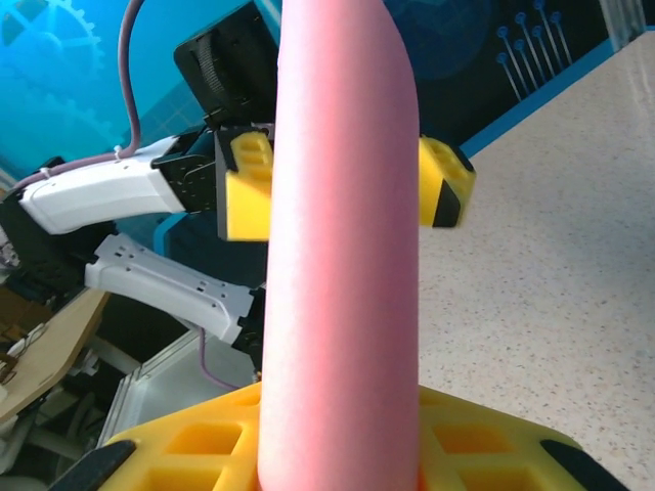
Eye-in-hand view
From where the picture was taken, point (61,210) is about 40.1 centimetres away.
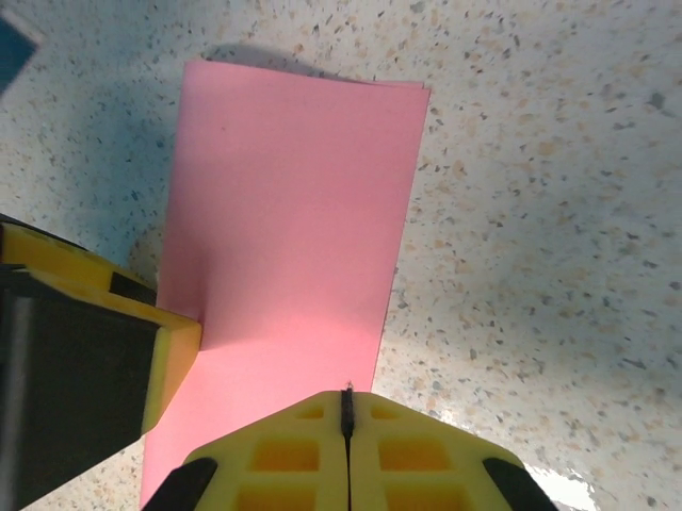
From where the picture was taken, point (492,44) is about 12.0 centimetres away.
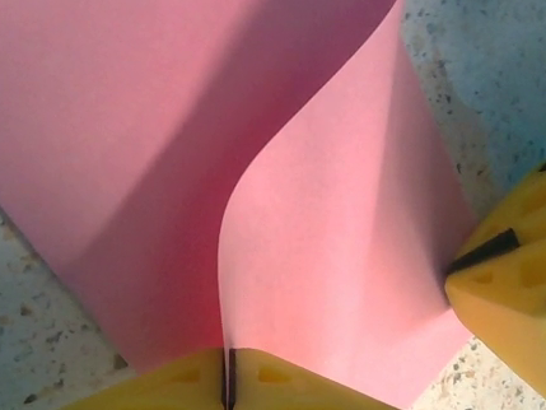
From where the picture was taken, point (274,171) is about 10.7 centimetres away.
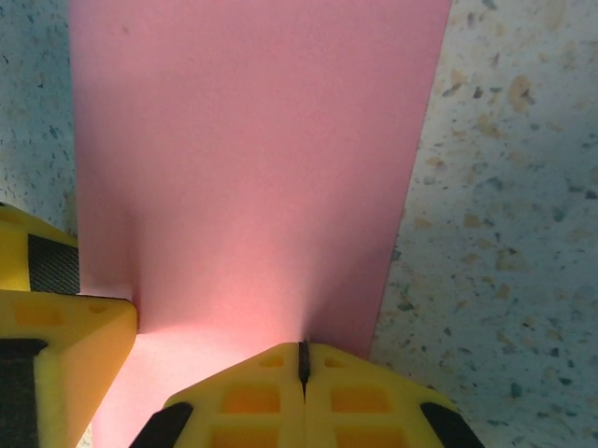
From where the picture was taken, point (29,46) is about 12.3 centimetres away.
